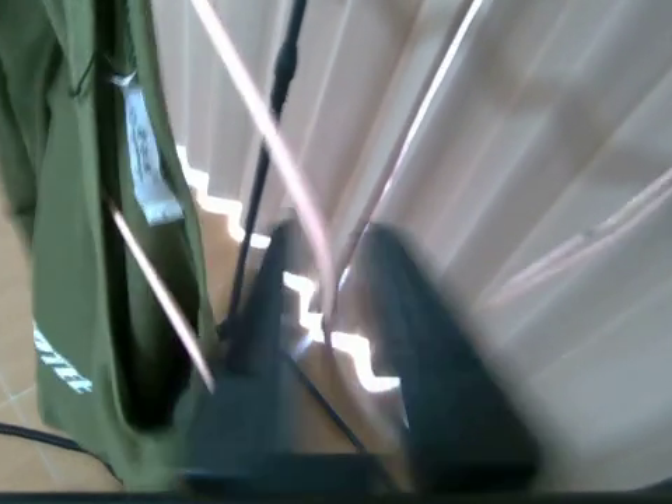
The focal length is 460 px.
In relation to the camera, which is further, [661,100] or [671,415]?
[671,415]

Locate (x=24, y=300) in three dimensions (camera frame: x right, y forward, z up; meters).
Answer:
(-0.833, 1.154, -0.129)

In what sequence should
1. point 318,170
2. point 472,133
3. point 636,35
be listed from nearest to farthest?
point 636,35 → point 472,133 → point 318,170

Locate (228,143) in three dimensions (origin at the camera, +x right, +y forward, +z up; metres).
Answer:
(-0.279, 1.168, 0.282)

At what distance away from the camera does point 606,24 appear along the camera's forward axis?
23.96 inches

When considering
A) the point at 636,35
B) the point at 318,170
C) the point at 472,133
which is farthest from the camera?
the point at 318,170

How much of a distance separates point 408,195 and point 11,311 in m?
1.030

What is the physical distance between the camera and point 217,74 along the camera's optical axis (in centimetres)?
106.3

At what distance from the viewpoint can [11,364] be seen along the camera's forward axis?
1034mm

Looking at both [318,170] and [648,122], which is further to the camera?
[318,170]

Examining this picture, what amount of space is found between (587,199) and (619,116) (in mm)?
133

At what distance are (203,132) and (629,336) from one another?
1056 millimetres

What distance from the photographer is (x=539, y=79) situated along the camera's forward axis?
0.690 m

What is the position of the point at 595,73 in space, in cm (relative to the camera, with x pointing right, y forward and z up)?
(34.7, 64.1, 24.0)

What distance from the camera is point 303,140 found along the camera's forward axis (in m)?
1.020

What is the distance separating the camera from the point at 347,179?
101.0 centimetres

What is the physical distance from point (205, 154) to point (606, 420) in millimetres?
1139

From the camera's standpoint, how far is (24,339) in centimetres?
108.8

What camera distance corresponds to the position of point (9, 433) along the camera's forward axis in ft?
3.099

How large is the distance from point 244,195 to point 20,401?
750 millimetres

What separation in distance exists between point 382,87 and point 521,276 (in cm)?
43.0

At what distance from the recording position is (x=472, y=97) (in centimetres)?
74.6

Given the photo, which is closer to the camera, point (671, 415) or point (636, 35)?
point (636, 35)
